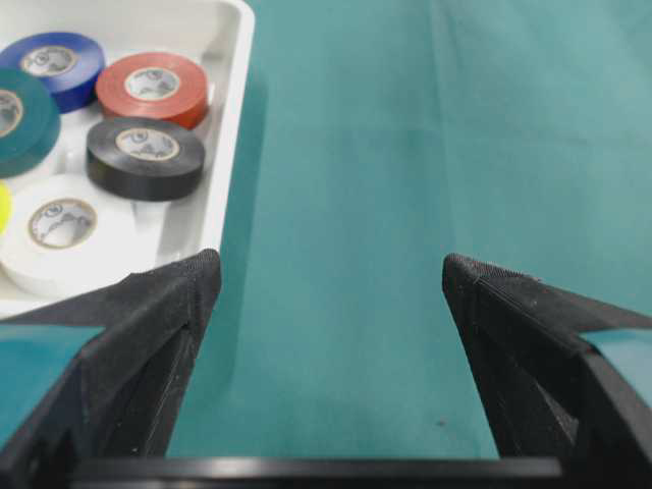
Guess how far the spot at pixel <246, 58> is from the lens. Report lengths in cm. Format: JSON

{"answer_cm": 44.6}

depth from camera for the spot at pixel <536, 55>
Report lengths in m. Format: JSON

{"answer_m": 0.550}

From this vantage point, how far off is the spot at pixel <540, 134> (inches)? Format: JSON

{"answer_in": 19.0}

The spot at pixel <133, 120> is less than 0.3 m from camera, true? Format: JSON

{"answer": false}

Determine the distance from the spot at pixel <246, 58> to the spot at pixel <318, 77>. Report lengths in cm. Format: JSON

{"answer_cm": 7.7}

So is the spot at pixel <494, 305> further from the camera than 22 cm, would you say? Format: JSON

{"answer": false}

